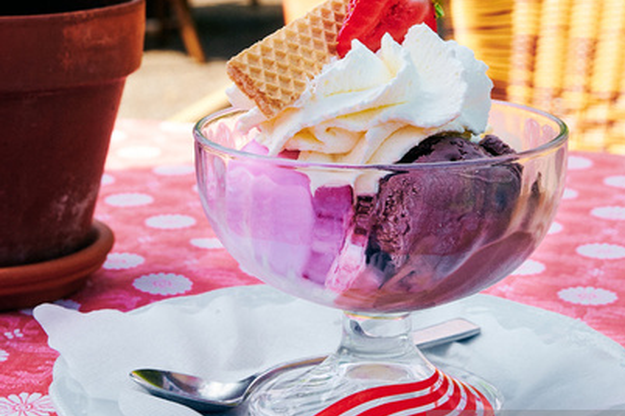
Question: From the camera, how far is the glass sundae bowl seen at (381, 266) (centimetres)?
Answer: about 49.7 centimetres

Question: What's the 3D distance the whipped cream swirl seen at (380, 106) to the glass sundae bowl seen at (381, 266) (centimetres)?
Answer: about 5.6 centimetres

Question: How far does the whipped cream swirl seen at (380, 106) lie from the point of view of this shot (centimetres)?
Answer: about 53.3 centimetres

